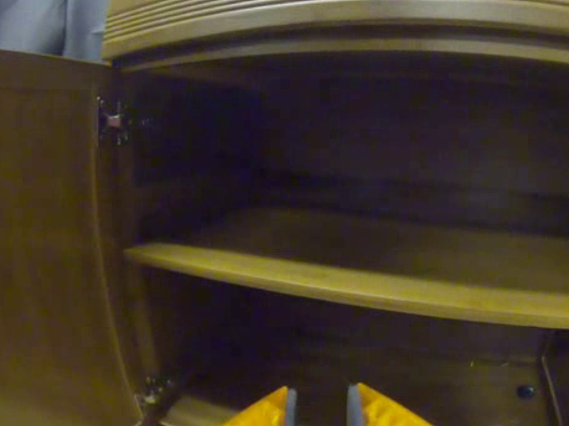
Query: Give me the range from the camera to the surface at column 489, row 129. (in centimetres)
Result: 52.0 centimeters
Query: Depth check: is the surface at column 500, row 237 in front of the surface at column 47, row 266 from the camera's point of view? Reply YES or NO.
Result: NO
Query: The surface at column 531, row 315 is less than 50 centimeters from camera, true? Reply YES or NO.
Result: YES
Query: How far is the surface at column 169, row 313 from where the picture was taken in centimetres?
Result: 49.3 centimeters
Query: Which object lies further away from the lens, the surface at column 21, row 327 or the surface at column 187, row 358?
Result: the surface at column 187, row 358
